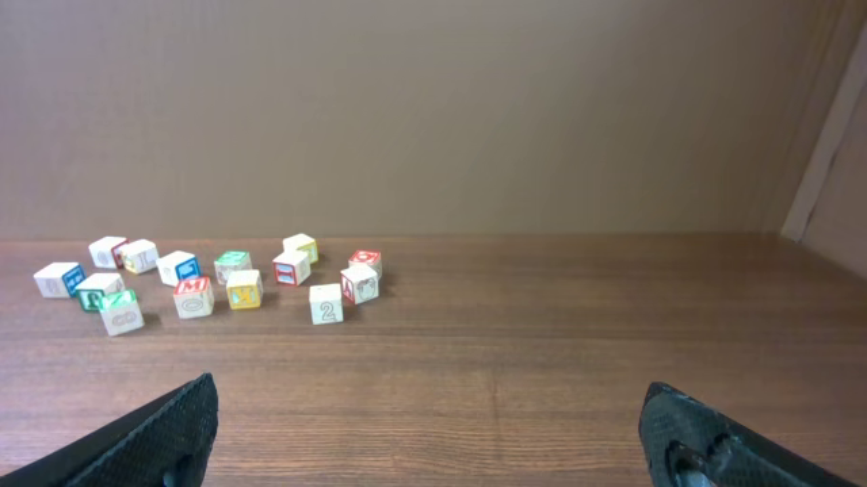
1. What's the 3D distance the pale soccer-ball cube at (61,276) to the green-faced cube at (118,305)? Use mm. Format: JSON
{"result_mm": 117}
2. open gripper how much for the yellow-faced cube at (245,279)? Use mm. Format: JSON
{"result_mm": 36}
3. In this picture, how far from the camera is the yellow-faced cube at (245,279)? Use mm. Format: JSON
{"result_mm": 462}
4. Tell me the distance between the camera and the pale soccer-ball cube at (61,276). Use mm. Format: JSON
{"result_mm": 471}
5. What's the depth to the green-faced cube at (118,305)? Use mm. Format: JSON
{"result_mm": 416}
